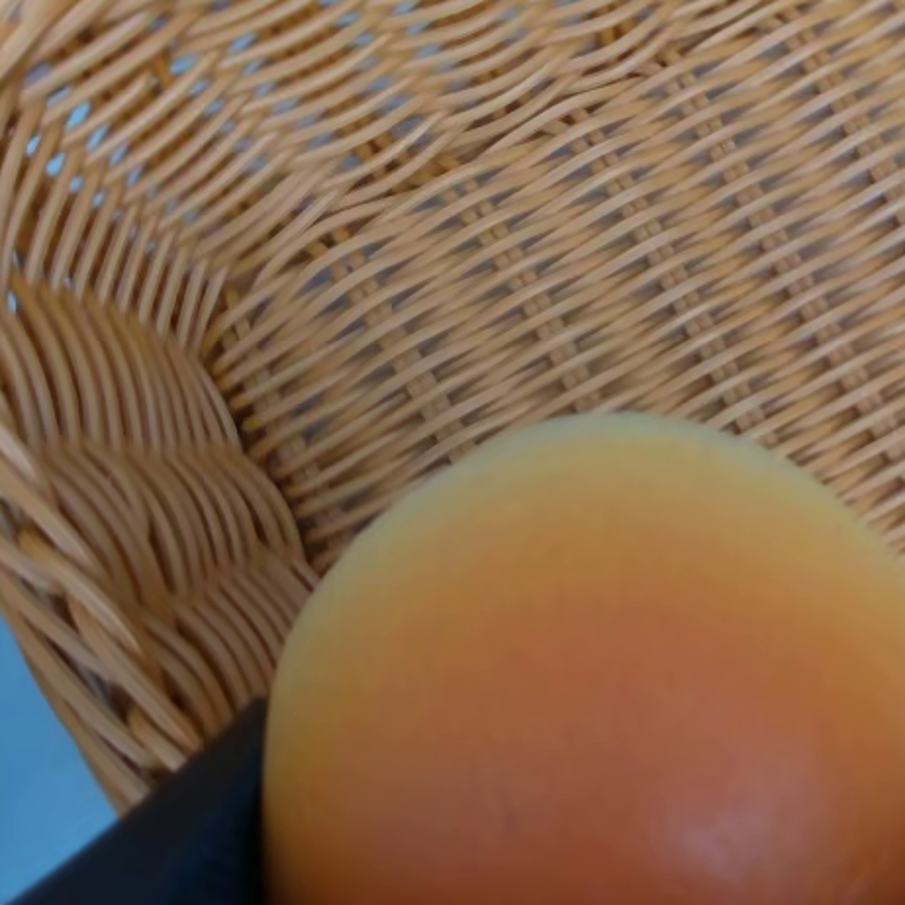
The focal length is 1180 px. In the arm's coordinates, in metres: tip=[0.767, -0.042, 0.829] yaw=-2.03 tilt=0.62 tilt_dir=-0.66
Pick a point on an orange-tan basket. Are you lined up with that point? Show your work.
Orange-tan basket: at (308, 230)
Going straight down, the gripper lands at: (622, 729)
Offset right in the picture ~ -0.042 m
Offset up in the picture ~ 0.083 m
Picture right, in the arm's axes = (cos(yaw), sin(yaw)) = (cos(-2.03), sin(-2.03)) = (-0.443, -0.896)
Picture up, in the arm's axes = (-sin(yaw), cos(yaw)) = (0.896, -0.443)
Move = offset right * picture right + offset up * picture up = -0.042 * (-0.443, -0.896) + 0.083 * (0.896, -0.443) = (0.093, 0.001) m
New position = tip + move = (0.767, -0.042) + (0.093, 0.001) = (0.860, -0.041) m
Length of the move = sqrt(0.093**2 + 0.001**2) = 0.093 m
Lined up (within 0.02 m)? 0.093 >= 0.02, so no
